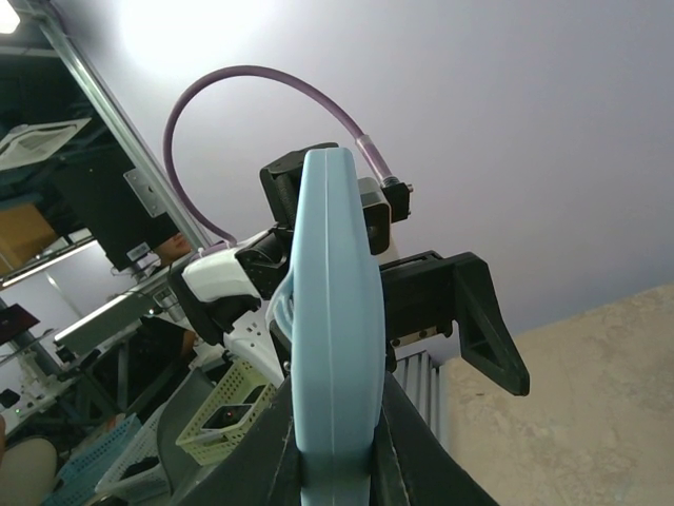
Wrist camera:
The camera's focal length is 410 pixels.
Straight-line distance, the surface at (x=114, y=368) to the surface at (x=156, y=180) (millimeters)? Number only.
3051
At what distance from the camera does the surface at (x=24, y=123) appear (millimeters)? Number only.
3530
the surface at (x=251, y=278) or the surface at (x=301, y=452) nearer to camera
surface at (x=301, y=452)
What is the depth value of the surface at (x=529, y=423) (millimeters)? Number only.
555
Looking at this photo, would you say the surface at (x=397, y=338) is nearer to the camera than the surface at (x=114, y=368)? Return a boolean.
True
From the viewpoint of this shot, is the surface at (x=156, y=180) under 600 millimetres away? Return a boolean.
False
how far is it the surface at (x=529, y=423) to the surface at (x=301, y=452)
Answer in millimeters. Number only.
587
